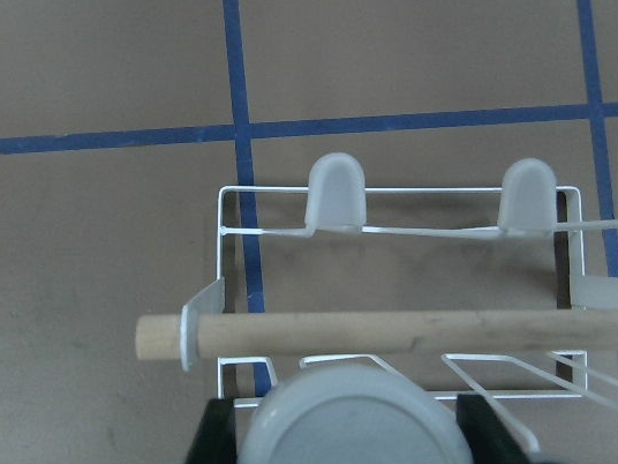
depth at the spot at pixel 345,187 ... 18.2 centimetres
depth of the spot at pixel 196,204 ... 33.4 centimetres
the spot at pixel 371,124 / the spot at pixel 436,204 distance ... 6.7 centimetres
